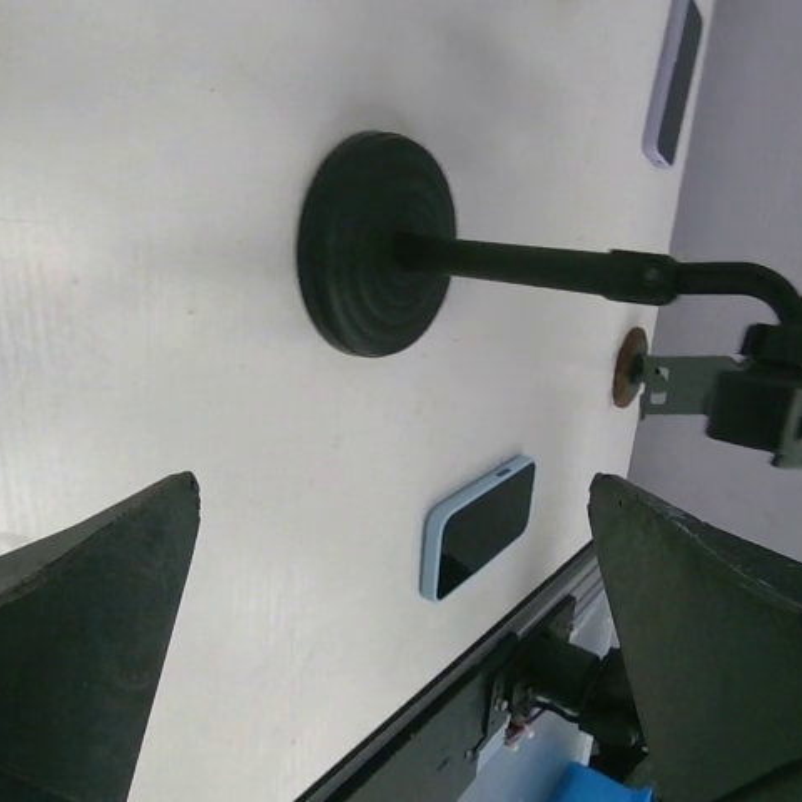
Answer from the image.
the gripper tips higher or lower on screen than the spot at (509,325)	lower
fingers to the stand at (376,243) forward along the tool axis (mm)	183
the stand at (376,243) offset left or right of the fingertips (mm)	left: 10
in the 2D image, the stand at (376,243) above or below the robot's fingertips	above
